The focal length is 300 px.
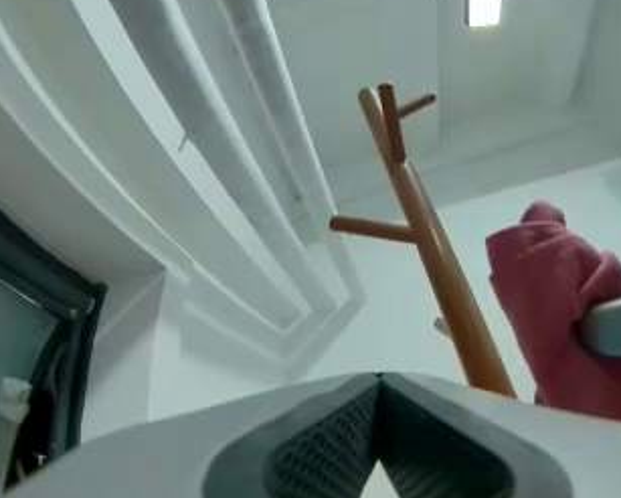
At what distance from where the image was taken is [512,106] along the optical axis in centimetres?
208.0

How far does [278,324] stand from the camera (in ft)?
5.994

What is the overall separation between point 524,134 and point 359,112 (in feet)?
4.666

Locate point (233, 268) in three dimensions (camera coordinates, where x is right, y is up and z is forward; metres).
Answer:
(-0.329, -0.083, 1.323)

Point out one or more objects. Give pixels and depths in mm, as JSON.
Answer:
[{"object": "pole", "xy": [435, 262], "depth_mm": 251}]

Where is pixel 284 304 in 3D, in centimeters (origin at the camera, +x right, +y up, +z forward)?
(-14.6, -30.4, 168.5)

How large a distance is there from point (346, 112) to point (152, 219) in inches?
63.55

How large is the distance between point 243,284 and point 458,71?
79.72 inches

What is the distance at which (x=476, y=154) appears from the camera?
2096 mm

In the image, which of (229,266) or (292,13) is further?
(292,13)

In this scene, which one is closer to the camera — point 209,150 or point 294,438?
point 294,438

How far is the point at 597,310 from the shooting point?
98 millimetres

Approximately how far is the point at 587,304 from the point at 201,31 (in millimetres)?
1907

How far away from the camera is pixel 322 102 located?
1.989 meters

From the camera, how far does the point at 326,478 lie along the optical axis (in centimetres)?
7.9

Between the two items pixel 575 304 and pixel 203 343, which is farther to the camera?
pixel 203 343

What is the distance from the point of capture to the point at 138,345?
0.800m

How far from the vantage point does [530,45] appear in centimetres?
162.3
